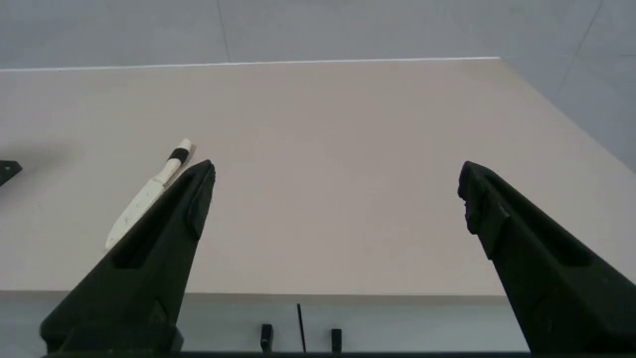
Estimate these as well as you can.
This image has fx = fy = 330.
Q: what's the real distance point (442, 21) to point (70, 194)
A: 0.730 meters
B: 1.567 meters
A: A
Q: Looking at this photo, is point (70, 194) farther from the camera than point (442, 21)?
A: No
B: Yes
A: A
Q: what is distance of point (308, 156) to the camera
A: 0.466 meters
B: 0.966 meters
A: A
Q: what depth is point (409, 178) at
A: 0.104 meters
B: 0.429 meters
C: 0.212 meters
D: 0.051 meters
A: B
